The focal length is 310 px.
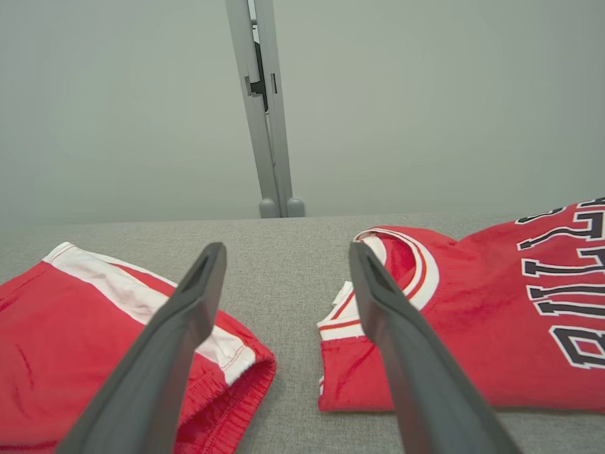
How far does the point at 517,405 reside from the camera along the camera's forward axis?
17.8 centimetres

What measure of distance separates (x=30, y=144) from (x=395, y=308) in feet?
2.929

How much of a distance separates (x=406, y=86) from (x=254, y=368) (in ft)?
1.711

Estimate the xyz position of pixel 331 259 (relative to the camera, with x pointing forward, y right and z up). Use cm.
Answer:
(31.3, 2.9, -3.2)

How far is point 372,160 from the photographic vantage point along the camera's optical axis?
620 mm

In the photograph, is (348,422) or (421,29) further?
(421,29)

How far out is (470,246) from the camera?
275mm

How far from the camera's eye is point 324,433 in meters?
0.182

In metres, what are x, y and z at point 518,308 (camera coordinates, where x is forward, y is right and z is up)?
(0.210, 0.139, -0.052)

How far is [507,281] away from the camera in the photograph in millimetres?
223

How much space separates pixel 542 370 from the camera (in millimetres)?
180

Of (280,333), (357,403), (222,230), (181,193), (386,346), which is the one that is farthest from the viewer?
(181,193)

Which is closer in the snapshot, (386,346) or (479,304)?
(386,346)

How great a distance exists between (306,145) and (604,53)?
489 mm

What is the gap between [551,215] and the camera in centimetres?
25.0

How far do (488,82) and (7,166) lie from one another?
41.36 inches

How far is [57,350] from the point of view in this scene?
0.217 m
